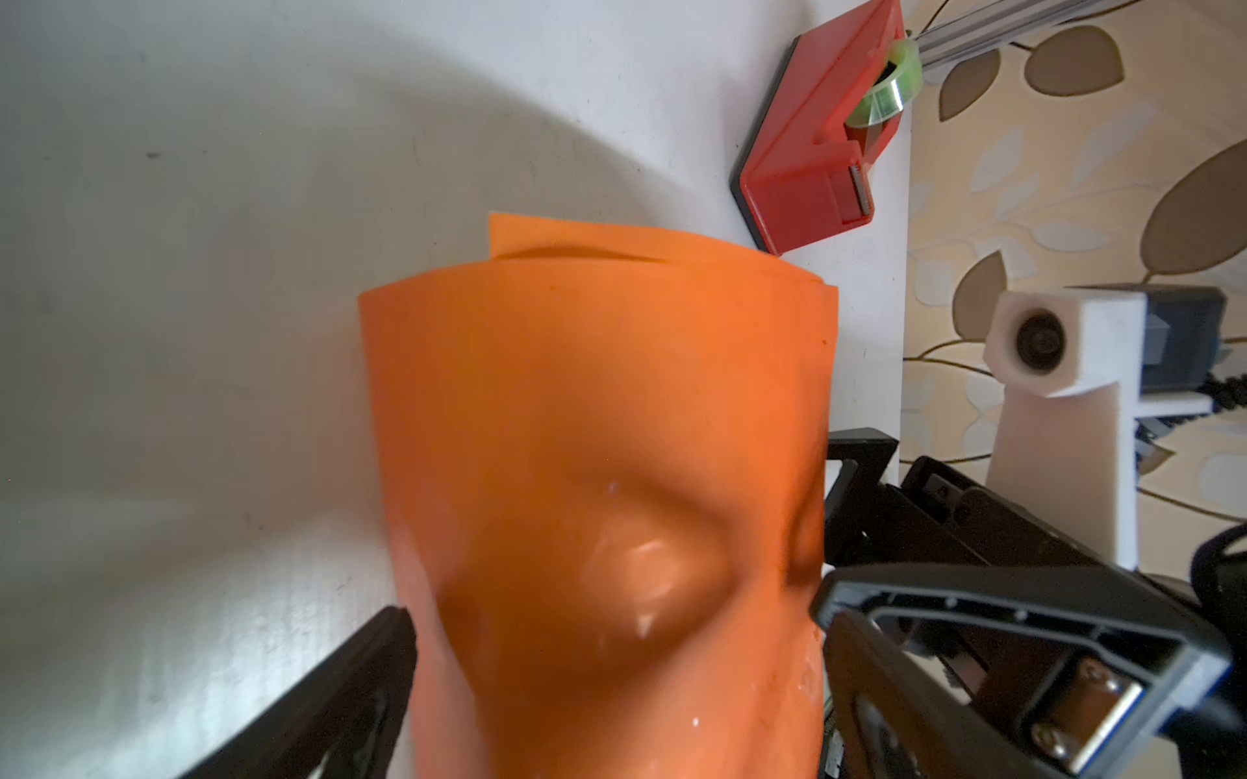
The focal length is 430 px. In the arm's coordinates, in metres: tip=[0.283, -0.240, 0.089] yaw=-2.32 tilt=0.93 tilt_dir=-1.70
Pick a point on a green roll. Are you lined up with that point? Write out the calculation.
Green roll: pixel (894, 90)
Spot straight below the gripper: (448, 555)
Offset right in the image ≈ 0.224 m
Offset up in the image ≈ 0.218 m
Image right, in the arm's axes = (cos(yaw), sin(yaw)) = (cos(-2.32), sin(-2.32)) = (-0.681, -0.732)
Image up, in the arm's axes = (-sin(yaw), cos(yaw)) = (0.732, -0.681)
Move = offset right · image right + offset up · image up = 0.224 · (-0.681, -0.732) + 0.218 · (0.732, -0.681) = (0.007, -0.312) m
New position = tip + move = (0.283, -0.240) + (0.007, -0.312) = (0.290, -0.552) m
Length of the move = √(0.007² + (-0.312)²) = 0.312 m
Lined up (within 0.02 m)? 0.312 ≥ 0.02, so no
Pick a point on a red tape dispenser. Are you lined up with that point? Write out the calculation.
Red tape dispenser: pixel (846, 82)
Spot straight below the gripper: (448, 555)
Offset right in the image ≈ 0.201 m
Offset up in the image ≈ 0.220 m
Image right, in the arm's axes = (cos(yaw), sin(yaw)) = (cos(-2.32), sin(-2.32)) = (-0.681, -0.732)
Image up, in the arm's axes = (-sin(yaw), cos(yaw)) = (0.732, -0.681)
Move = offset right · image right + offset up · image up = 0.201 · (-0.681, -0.732) + 0.220 · (0.732, -0.681) = (0.024, -0.297) m
New position = tip + move = (0.283, -0.240) + (0.024, -0.297) = (0.307, -0.537) m
Length of the move = √(0.024² + (-0.297)²) = 0.298 m
Lined up (within 0.02 m)? 0.298 ≥ 0.02, so no
